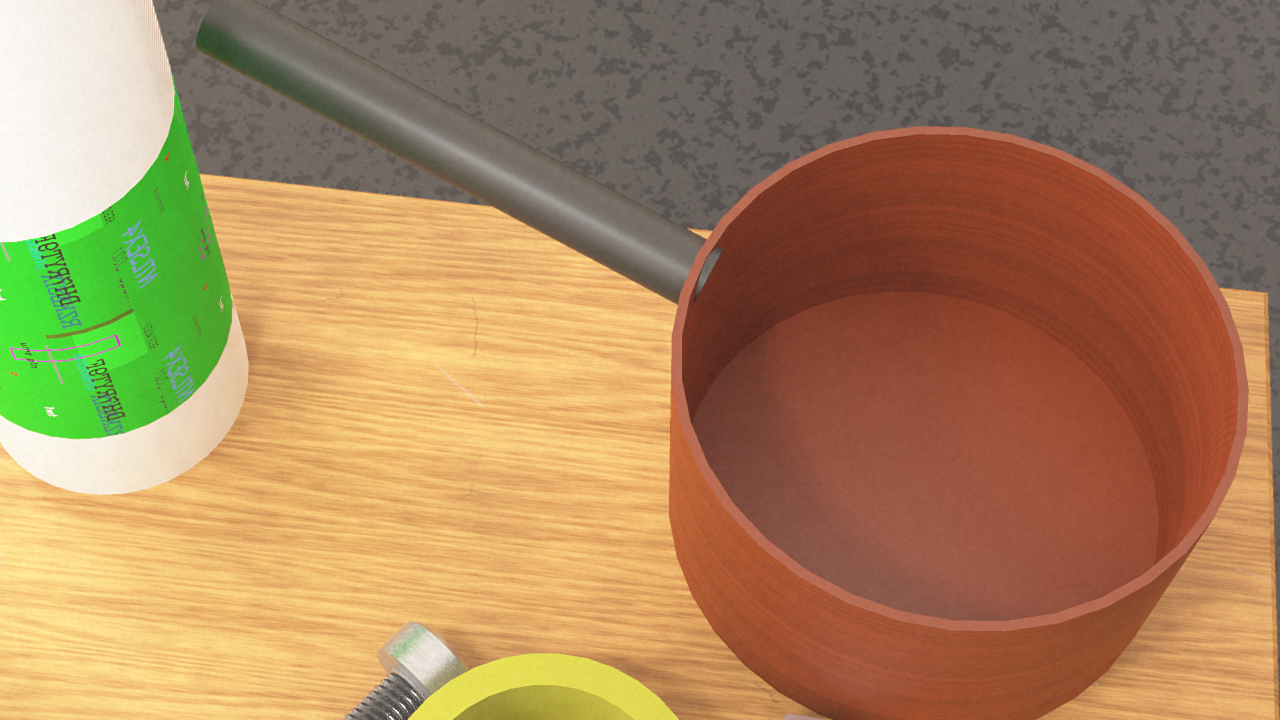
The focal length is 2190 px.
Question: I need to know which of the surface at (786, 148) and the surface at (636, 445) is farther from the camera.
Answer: the surface at (786, 148)

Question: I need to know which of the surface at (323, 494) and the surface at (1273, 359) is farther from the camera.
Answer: the surface at (1273, 359)

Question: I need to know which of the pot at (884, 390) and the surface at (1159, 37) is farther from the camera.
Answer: the surface at (1159, 37)

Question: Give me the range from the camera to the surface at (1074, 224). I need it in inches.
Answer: ~27.6 in

